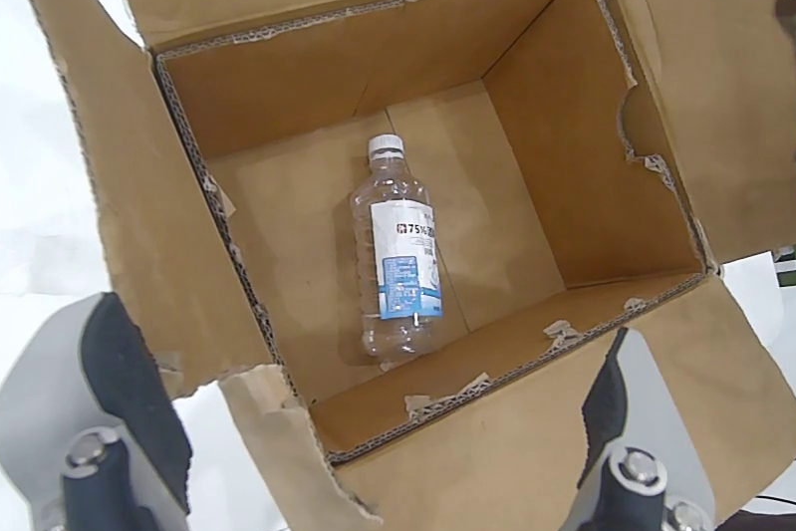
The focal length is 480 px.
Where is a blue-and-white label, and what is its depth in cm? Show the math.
Pixel: (402, 222)
Opposite edges: (401, 200), (411, 314)
Span in the image = √((411 - 401)² + (314 - 200)²) = 114 px
Actual span ≈ 8.9 cm
Distance = focal length × actual span / span in the image = 480 × 8.9 / 114 = 37.5 cm
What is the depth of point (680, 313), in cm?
29.7
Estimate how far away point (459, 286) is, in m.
0.444
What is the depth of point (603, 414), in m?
0.104
